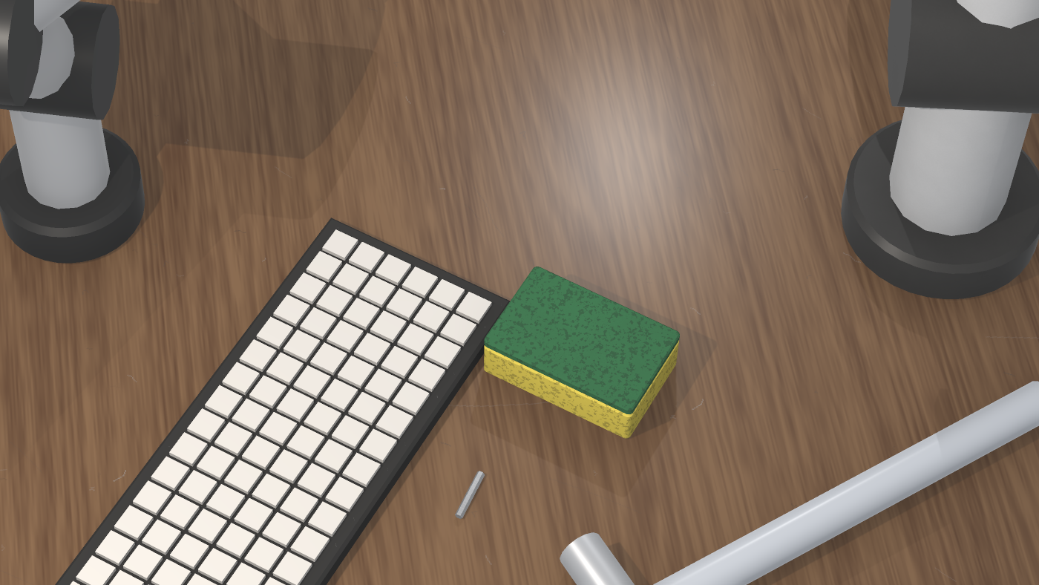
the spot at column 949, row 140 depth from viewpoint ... 4.9 ft
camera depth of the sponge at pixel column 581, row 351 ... 5.0 ft
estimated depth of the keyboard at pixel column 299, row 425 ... 5.0 ft
